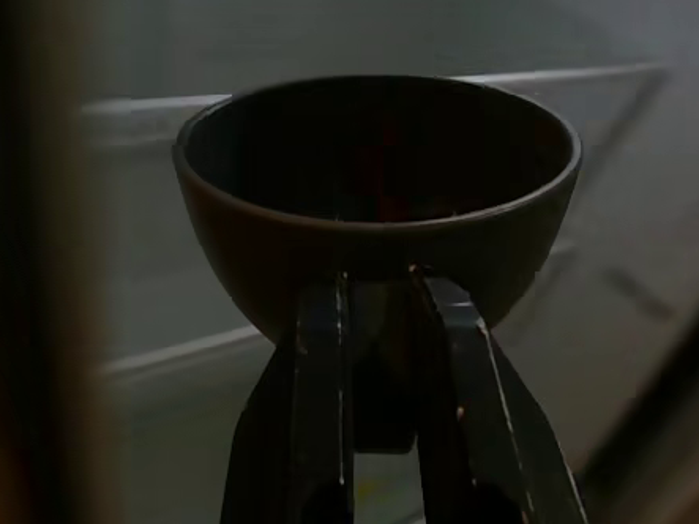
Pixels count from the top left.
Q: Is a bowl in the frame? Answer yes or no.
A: Yes
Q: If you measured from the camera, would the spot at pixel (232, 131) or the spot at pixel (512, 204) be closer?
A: The spot at pixel (512, 204)
